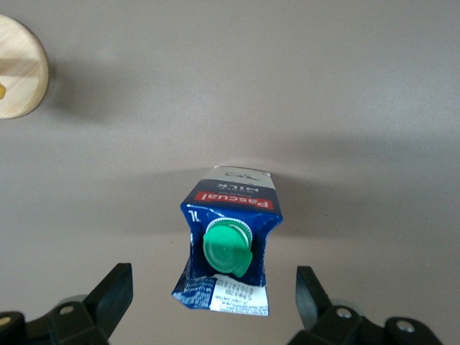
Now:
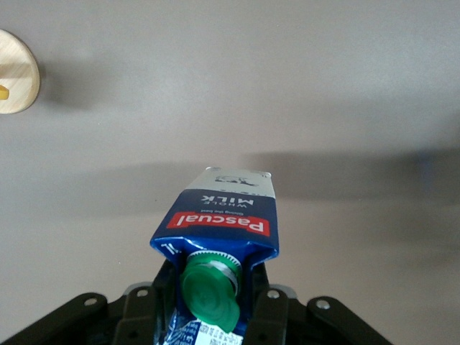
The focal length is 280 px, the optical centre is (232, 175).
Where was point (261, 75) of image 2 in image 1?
[322, 102]
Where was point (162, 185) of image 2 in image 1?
[182, 223]
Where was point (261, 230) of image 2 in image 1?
moved
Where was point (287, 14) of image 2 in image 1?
[363, 33]
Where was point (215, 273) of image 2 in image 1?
moved
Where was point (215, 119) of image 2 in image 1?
[259, 150]
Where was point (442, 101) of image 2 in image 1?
out of view
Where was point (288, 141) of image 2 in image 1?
[346, 185]
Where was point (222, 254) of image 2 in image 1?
moved
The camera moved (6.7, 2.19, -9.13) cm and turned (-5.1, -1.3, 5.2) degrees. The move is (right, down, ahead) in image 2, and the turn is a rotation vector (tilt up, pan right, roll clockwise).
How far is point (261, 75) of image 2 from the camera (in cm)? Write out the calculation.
In image 1: (322, 102)
Lens distortion: small
Corrected for the turn = (322, 102) rotated by (5.1, 1.3, -5.2) degrees = (323, 65)
Parallax in x = 323 - 261 = 62 px
Pixels from centre = 323 - 232 = 91 px
Depth = (focal length · move right - pixels from centre · move ahead) / parallax = (280 · 6.7 - 91 · (-9.13)) / 62 = (1876 - (-830.83)) / 62 = 2706.83 / 62 = 43.7 cm
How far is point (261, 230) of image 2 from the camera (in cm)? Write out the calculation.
In image 1: it moved, so can't triangulate
Estimated depth ≈ 15.1 cm
